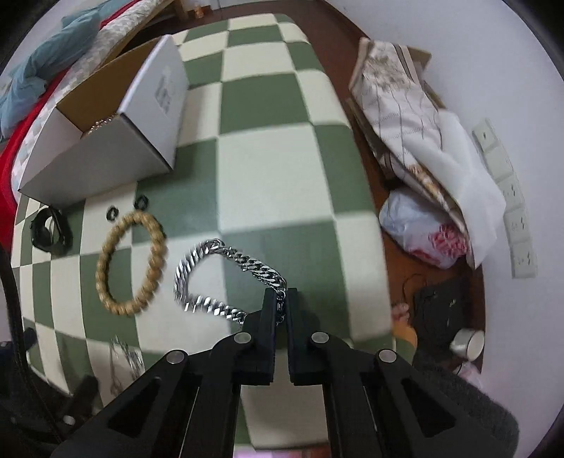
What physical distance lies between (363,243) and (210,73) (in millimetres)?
232

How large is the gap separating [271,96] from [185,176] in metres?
0.104

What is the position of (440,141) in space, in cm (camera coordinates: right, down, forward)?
(39.4, -24.2, 38.5)

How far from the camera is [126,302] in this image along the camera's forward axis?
132mm

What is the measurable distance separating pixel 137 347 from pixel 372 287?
6.99 inches

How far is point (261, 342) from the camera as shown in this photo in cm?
7.8

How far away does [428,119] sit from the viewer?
423 mm

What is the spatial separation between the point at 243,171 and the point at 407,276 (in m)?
0.585

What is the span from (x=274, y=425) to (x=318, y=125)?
0.229m

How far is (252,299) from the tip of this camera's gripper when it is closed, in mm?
18

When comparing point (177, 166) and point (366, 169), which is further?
point (366, 169)

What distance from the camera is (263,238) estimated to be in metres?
0.139

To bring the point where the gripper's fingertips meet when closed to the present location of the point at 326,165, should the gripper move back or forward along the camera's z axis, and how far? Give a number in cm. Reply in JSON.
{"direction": "forward", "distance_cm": 1.9}

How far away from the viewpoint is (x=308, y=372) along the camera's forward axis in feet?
0.216

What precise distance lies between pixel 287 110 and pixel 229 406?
19.5 centimetres

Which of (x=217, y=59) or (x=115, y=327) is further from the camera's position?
(x=217, y=59)

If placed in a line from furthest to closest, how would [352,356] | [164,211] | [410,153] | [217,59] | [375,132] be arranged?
[375,132], [410,153], [217,59], [164,211], [352,356]

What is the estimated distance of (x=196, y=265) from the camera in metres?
0.137

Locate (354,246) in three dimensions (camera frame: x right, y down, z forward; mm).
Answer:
(48, 5, 136)

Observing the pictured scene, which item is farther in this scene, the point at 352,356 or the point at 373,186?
the point at 373,186

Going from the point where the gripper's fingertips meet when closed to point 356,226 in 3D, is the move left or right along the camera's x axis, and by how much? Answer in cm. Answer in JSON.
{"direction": "right", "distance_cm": 5.0}

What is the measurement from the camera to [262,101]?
0.538 feet

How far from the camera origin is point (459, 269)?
53.7cm

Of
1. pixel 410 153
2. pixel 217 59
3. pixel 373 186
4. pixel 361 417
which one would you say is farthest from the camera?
pixel 373 186

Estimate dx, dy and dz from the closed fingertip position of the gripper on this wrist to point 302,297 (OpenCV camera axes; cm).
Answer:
(1.3, -0.1, 0.1)

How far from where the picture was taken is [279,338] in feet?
0.409

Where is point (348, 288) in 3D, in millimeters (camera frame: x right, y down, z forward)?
(43, 31, 131)
